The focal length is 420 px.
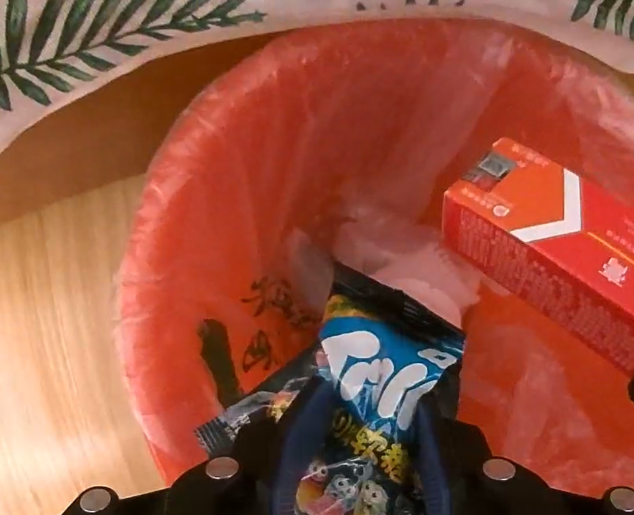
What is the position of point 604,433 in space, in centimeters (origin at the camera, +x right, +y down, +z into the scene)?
(17.3, 10.5, 19.6)

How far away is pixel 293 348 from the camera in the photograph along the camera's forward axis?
0.34 m

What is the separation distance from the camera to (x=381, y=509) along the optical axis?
91 millimetres

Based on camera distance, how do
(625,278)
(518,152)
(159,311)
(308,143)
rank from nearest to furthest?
(625,278)
(518,152)
(159,311)
(308,143)

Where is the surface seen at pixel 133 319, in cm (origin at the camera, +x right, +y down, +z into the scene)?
(-7.4, 2.3, 15.5)

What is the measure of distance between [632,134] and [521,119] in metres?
0.06

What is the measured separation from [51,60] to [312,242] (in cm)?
26.0

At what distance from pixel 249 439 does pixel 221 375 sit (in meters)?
0.12

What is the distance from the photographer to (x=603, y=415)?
20.2 cm

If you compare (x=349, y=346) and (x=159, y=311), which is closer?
(x=349, y=346)

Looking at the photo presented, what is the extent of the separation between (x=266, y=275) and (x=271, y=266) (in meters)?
0.01

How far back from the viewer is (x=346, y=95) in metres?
0.20

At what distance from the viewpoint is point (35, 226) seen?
17.37 inches

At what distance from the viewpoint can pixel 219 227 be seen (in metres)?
0.20

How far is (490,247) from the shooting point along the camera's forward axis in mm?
130

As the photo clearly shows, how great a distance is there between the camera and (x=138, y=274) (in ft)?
0.51

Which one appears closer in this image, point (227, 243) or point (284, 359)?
point (227, 243)

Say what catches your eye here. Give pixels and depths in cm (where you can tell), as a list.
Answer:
- crinkly blue-and-black snack wrapper (363, 414): 10.3 cm
- thin clear plastic bag (295, 133)
